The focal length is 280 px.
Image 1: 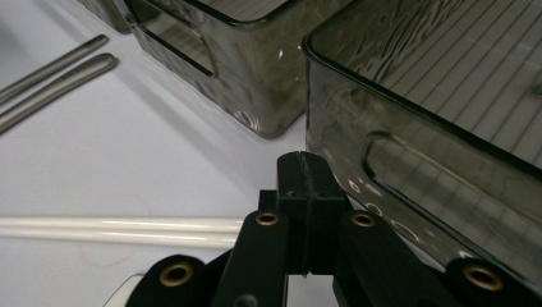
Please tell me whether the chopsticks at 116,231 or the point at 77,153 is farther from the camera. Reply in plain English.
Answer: The point at 77,153 is the more distant one.
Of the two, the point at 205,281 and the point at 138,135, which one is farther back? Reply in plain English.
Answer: The point at 138,135, by depth.
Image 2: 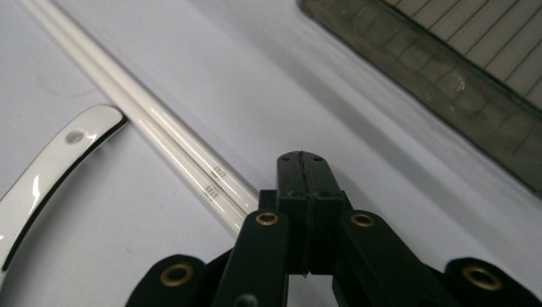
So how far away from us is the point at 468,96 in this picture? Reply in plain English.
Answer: 107 mm from the camera.
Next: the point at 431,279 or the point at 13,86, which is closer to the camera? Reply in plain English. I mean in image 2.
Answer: Closer: the point at 431,279
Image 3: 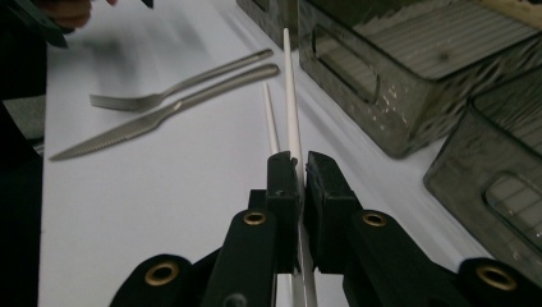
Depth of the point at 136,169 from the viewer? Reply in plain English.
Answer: Around 236 mm.
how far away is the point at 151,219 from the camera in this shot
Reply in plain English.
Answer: It's about 206 mm away.
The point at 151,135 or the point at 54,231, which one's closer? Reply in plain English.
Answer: the point at 54,231
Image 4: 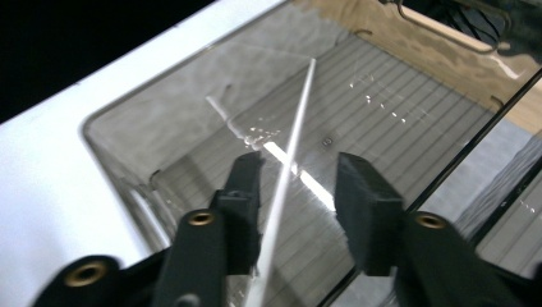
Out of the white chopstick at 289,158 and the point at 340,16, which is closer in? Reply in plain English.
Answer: Pretty sure it's the white chopstick at 289,158.
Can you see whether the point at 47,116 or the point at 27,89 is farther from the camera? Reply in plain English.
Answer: The point at 27,89 lies farther out.
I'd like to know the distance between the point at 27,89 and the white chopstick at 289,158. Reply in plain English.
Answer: About 334 mm, straight-line.
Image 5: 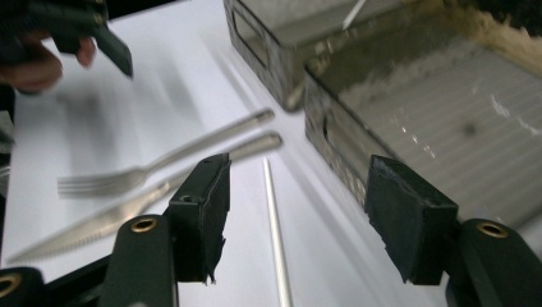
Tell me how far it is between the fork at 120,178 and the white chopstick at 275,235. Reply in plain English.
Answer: Estimated: 148 mm.
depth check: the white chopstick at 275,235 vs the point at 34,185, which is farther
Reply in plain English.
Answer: It would be the point at 34,185.
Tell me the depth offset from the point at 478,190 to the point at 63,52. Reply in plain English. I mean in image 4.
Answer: Just about 150 mm.
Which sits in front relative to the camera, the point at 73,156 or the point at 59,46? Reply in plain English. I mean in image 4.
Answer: The point at 73,156, it seems.
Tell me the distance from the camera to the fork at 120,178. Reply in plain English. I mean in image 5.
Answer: 246 mm or so.
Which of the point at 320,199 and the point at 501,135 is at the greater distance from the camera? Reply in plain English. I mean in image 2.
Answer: That's the point at 501,135.
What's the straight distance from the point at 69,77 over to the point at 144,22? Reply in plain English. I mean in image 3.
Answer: Around 131 mm.
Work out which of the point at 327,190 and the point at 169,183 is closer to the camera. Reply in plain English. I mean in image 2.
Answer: It looks like the point at 327,190 is nearer.
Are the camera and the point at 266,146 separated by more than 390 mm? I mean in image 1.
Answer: no
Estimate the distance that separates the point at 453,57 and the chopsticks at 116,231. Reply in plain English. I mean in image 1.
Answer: Best guess: 232 mm.
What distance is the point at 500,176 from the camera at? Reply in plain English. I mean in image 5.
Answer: Its depth is about 217 mm.
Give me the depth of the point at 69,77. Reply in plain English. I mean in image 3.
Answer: Its depth is about 330 mm.
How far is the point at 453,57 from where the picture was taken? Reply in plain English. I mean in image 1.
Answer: Close to 184 mm.
